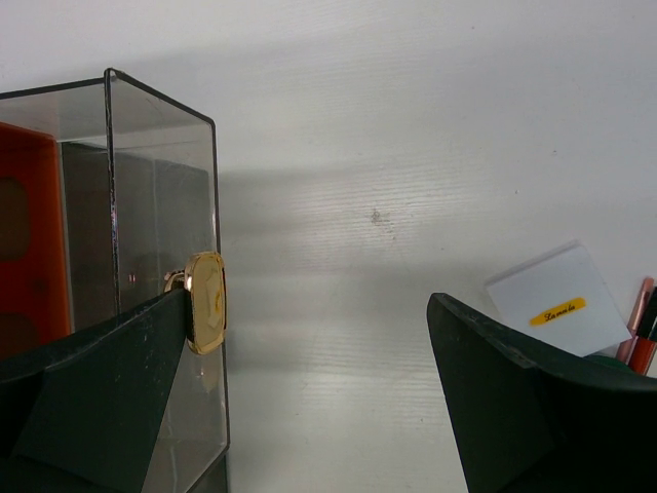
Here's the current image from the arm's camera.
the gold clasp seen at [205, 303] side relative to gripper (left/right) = Left.
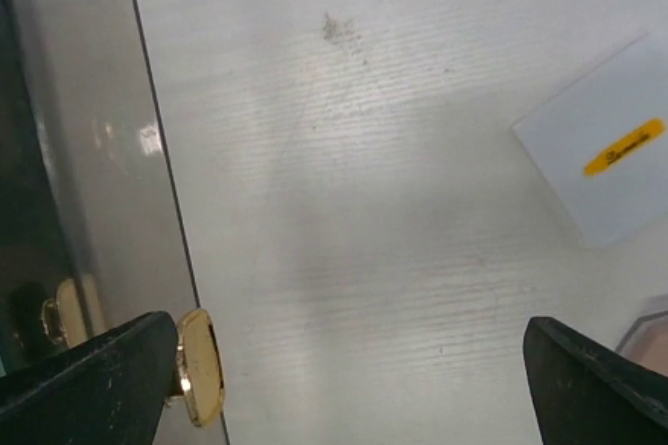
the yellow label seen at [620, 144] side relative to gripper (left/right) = Right.
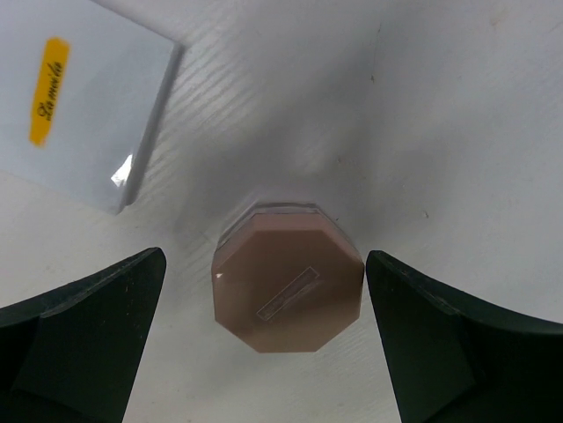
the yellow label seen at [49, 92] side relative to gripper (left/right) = Left.
